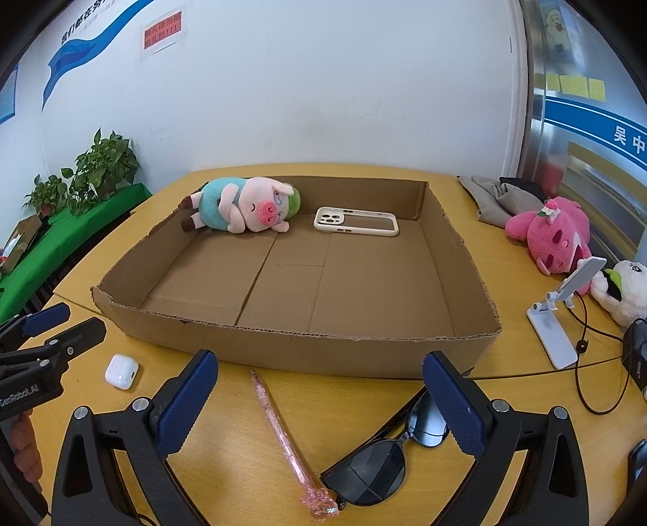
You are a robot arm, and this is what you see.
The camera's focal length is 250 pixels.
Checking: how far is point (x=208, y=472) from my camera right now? Roughly 15.2 cm.
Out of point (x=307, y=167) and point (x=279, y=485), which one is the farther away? It would be point (x=307, y=167).
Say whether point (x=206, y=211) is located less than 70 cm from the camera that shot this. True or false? True
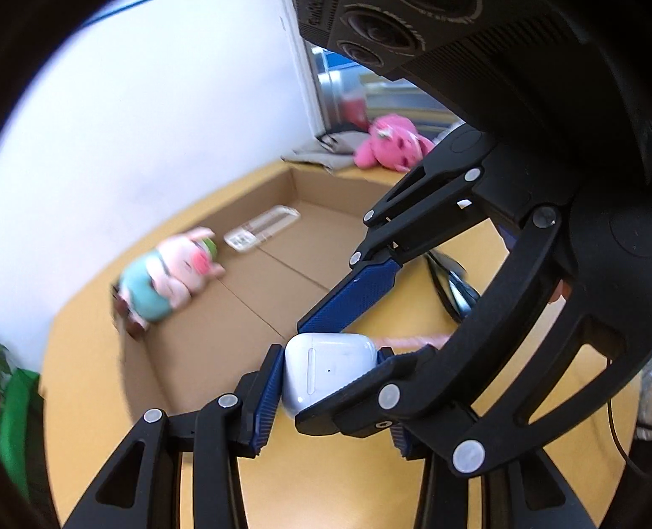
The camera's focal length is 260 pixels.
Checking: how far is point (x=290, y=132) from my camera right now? Roughly 98.9 cm.
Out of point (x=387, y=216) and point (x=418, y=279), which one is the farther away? It would be point (x=418, y=279).
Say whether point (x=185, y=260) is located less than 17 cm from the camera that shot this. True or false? False
